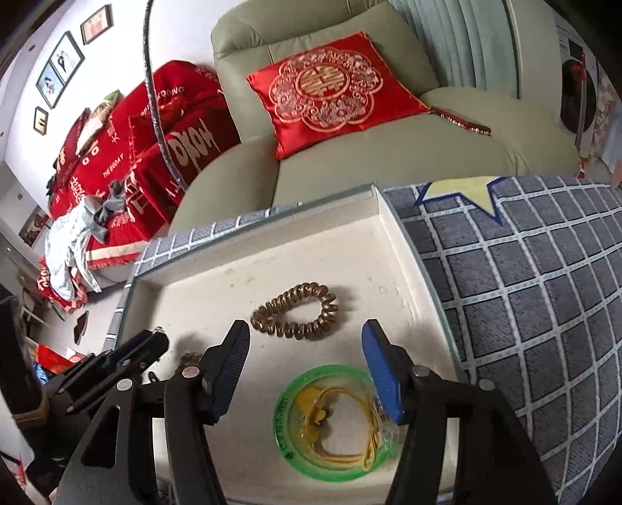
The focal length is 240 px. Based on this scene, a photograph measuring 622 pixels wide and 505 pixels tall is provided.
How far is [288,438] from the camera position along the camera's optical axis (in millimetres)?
115

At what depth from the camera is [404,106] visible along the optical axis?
458 mm

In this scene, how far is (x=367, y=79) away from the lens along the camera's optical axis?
46.3 cm

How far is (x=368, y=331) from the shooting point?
10.5 centimetres

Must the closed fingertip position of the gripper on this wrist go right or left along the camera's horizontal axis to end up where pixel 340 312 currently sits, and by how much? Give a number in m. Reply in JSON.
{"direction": "right", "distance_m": 0.024}

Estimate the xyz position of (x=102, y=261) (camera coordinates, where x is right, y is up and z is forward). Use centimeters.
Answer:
(-105.0, 1.8, 91.6)

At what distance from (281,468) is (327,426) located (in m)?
0.045

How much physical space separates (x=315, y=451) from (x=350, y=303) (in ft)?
0.338

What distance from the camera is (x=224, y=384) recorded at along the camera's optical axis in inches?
3.04

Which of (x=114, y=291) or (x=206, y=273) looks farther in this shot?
(x=114, y=291)

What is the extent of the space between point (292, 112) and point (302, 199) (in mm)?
289

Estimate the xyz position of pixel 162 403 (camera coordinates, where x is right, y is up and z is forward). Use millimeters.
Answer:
(-50, -49, 63)

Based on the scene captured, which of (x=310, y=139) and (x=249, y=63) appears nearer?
(x=310, y=139)

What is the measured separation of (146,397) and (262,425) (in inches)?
3.81

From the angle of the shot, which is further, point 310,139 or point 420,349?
point 310,139

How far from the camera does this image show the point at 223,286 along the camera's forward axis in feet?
0.719

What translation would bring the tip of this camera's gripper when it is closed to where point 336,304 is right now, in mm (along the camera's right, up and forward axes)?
(20, 10, 26)

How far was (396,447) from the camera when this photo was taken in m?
0.094

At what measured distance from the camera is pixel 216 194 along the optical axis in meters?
0.464

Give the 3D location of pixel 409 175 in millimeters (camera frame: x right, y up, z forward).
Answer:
(170, 146, 344)

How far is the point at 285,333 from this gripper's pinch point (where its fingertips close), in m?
0.035

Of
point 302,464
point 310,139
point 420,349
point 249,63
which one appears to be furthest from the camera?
point 249,63

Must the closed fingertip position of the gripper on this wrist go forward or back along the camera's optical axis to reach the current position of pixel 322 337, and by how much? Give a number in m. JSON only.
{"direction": "forward", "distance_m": 0.028}

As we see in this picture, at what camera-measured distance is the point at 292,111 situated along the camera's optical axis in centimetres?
52.0

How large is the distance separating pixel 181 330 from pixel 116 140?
1577 millimetres

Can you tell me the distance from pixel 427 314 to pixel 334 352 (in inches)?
2.52

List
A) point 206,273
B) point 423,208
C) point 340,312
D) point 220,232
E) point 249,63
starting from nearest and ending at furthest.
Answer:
point 340,312 → point 423,208 → point 206,273 → point 220,232 → point 249,63
